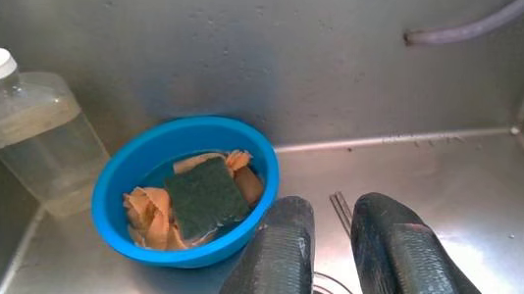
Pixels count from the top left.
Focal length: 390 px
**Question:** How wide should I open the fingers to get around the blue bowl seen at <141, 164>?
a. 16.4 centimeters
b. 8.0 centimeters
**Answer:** a

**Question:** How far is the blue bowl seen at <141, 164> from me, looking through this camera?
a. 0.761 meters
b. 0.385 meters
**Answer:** b

